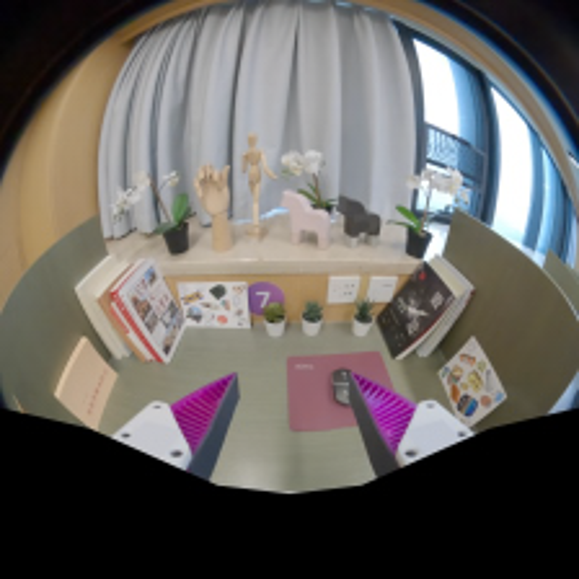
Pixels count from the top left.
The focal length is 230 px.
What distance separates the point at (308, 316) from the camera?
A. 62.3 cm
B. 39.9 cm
A

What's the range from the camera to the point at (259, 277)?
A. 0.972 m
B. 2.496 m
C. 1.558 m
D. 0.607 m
D

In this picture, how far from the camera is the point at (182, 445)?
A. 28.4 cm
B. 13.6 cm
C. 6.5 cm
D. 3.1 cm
C

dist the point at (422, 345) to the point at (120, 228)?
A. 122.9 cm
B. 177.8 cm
A

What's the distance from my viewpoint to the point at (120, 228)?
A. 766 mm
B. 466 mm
A

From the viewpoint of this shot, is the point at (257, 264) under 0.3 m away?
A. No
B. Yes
A

